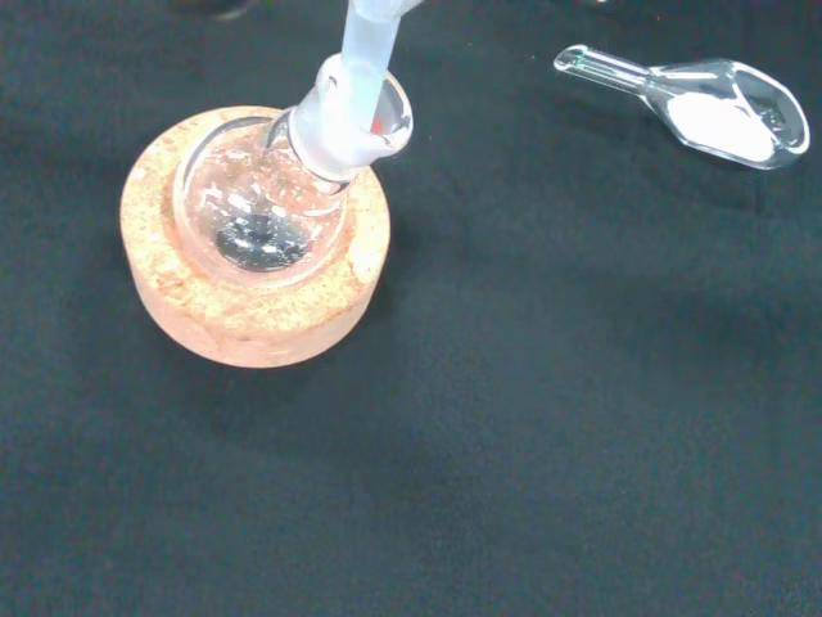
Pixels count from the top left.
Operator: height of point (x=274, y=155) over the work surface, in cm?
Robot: Roughly 6.2 cm
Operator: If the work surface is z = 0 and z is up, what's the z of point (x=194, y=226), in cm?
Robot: Roughly 3.2 cm
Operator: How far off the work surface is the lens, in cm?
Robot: Roughly 23.5 cm
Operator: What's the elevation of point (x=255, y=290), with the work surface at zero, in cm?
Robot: Roughly 2.8 cm
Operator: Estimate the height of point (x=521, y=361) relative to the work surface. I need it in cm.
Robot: Roughly 0.0 cm
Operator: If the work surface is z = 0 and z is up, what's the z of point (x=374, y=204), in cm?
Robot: Roughly 2.9 cm
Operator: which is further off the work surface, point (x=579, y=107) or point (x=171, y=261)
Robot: Point (x=171, y=261)
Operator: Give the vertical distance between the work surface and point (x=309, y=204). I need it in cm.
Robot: Roughly 5.0 cm
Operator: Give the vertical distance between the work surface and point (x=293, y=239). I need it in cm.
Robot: Roughly 3.6 cm
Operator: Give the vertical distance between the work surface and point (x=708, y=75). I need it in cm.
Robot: Roughly 2.0 cm
